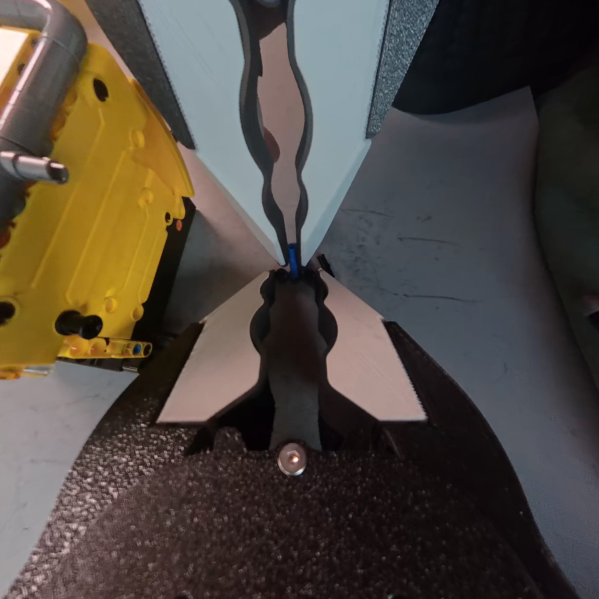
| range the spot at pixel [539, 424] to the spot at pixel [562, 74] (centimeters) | 25 |
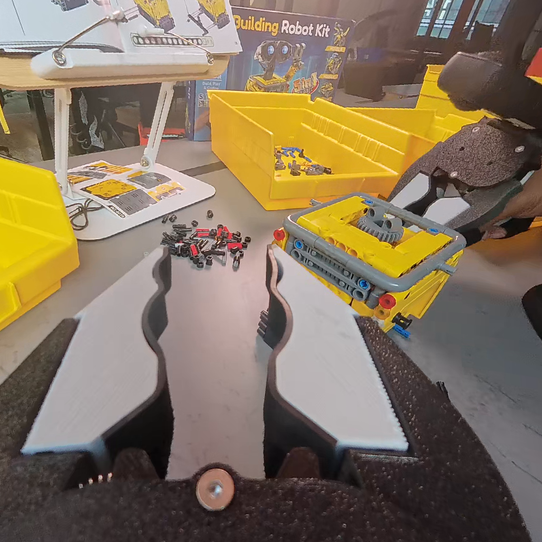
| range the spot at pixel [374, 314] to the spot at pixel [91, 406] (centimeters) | 16 |
